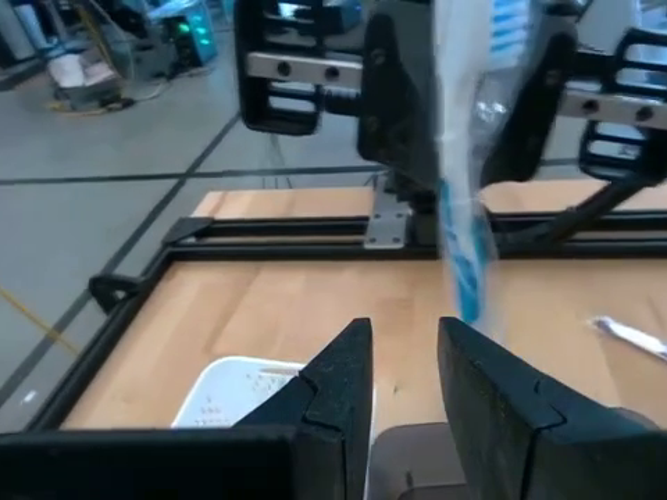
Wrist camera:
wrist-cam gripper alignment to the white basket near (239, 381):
Left: 4.4 inches, then down: 7.0 inches.
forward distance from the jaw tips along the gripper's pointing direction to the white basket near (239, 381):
8.9 inches.
